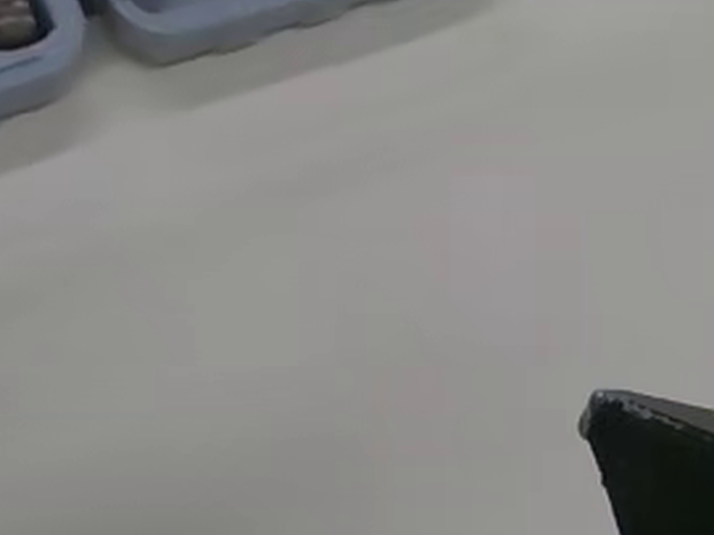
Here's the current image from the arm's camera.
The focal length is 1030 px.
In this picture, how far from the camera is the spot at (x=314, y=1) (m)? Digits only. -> 0.275
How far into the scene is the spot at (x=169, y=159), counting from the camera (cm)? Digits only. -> 25.8
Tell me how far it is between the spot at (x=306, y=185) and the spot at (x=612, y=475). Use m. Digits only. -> 0.173
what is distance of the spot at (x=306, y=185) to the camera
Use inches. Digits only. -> 10.5
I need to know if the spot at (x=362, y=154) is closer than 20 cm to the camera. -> no
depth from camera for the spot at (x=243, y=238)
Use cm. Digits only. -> 25.7
